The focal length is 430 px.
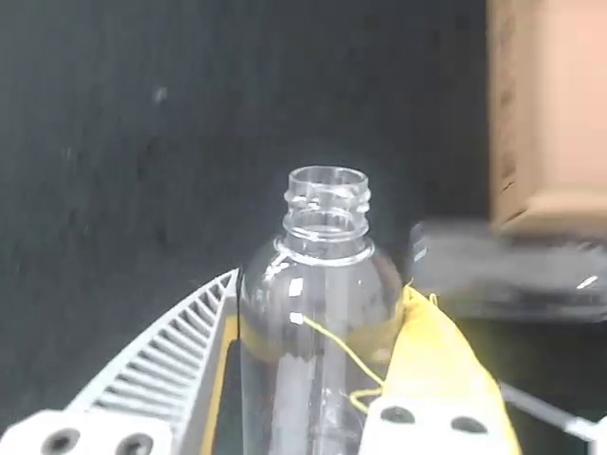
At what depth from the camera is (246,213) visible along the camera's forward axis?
257mm

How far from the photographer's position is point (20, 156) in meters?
0.303

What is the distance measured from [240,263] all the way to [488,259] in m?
0.132

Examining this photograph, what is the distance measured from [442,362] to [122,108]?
0.270 m

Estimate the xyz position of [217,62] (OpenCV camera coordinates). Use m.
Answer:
(-0.049, -0.105, 0.284)

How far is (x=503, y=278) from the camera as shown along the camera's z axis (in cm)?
20.8

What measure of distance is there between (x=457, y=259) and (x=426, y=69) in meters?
0.114

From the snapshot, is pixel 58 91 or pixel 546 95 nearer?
pixel 546 95

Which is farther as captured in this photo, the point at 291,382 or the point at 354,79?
the point at 354,79

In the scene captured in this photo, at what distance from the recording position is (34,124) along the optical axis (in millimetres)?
307

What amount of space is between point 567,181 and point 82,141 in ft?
0.965

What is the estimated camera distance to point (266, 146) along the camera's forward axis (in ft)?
0.866

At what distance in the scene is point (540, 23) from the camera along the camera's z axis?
242 millimetres

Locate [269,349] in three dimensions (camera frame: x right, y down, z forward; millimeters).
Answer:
(-6, 31, 106)

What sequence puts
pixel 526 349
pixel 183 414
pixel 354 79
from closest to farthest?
pixel 183 414 → pixel 526 349 → pixel 354 79

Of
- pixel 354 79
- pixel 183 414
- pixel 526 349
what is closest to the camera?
pixel 183 414

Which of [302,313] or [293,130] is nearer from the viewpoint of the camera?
[302,313]

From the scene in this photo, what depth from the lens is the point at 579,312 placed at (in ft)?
0.677

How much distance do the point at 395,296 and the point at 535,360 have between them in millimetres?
146

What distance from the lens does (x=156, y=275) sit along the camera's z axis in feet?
0.853

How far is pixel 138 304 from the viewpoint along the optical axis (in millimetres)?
258

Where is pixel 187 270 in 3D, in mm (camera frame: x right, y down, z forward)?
(-63, 29, 257)

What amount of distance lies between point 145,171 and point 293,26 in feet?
0.436
